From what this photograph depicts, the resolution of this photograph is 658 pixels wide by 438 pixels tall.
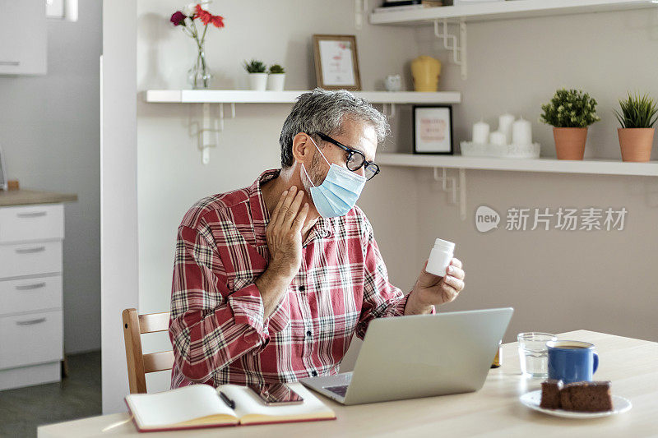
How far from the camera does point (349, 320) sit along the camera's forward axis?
2.00m

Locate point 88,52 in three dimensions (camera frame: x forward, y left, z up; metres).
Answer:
(4.51, 1.30, 0.90)

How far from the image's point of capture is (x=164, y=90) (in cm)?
297

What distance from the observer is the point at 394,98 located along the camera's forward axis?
3480mm

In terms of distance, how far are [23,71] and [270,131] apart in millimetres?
1449

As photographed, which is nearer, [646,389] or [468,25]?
[646,389]

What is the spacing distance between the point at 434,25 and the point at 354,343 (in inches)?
54.7

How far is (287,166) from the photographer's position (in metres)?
1.95

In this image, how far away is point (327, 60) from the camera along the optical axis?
3416 mm

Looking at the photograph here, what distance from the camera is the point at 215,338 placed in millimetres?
1662

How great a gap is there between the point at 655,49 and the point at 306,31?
134 centimetres

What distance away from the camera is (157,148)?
121 inches

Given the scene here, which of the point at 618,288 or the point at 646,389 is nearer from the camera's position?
the point at 646,389

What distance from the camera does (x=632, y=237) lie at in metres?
3.00

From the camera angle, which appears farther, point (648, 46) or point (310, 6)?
point (310, 6)

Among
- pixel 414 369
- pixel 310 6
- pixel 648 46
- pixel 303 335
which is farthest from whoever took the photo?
pixel 310 6

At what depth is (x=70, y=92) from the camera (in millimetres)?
4465

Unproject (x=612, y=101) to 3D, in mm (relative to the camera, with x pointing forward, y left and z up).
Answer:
(3012, -1020, 424)

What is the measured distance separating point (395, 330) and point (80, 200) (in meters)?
3.47

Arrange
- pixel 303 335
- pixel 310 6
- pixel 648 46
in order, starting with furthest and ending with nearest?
1. pixel 310 6
2. pixel 648 46
3. pixel 303 335

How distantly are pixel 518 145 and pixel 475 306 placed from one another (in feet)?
2.54

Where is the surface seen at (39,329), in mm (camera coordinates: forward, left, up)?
(3943, 1363, -524)

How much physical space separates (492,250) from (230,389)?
2179 mm
